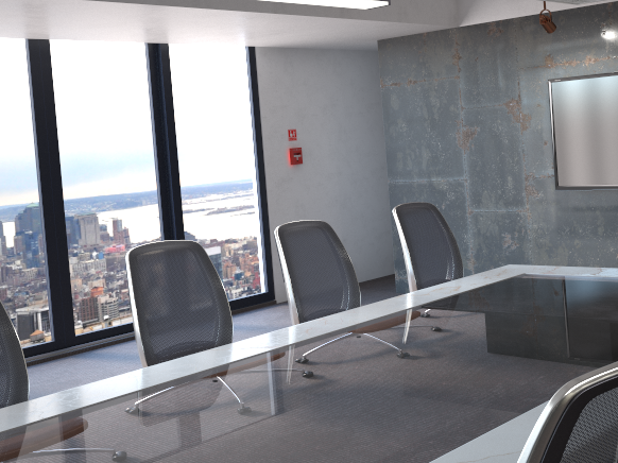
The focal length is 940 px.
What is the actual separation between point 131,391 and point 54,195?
4.75 metres

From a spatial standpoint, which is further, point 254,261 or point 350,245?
point 350,245

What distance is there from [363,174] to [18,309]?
418 centimetres

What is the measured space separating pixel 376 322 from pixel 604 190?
4.19 meters

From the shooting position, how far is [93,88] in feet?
26.6

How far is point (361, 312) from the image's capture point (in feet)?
14.7

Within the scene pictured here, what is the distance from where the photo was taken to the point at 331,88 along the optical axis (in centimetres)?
1005

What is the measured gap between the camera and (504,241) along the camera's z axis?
8.51 meters

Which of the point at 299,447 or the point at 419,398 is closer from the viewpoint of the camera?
the point at 299,447

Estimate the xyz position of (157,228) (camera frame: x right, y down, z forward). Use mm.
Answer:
(-1348, -29, 8598)

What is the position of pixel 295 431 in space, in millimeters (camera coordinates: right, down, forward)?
(-35, 573, 2761)

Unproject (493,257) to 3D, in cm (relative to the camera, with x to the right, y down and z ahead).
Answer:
(170, 24, 863)

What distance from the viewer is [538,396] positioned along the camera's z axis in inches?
113

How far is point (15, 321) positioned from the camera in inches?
301

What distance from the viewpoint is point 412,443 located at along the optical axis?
2.55 meters

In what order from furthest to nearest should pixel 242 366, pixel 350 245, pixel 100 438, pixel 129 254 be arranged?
1. pixel 350 245
2. pixel 129 254
3. pixel 242 366
4. pixel 100 438

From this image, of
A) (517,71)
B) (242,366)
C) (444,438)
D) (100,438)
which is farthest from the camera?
(517,71)

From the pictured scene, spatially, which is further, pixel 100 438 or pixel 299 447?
pixel 100 438

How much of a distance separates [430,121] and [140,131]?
2696 mm

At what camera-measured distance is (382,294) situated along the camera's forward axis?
947cm

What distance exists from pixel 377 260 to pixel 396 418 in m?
7.84

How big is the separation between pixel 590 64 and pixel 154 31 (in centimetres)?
359

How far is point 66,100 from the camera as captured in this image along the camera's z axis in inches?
312
